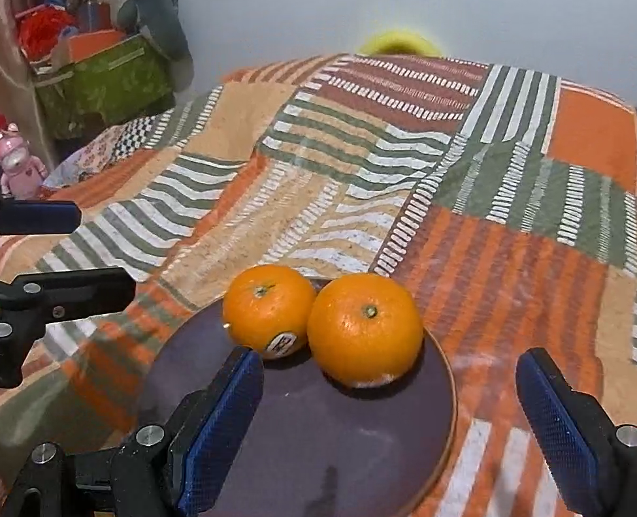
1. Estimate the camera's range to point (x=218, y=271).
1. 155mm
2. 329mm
2
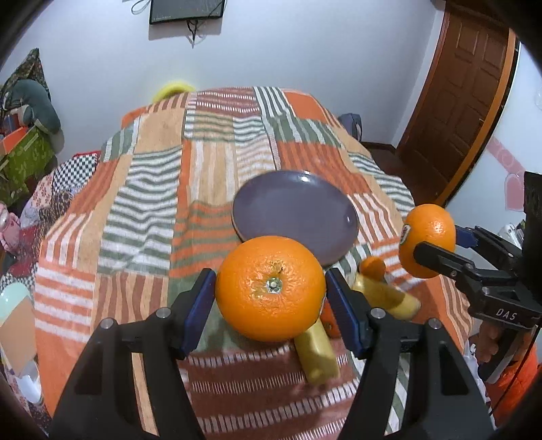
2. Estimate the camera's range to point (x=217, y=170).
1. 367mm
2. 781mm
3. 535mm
1
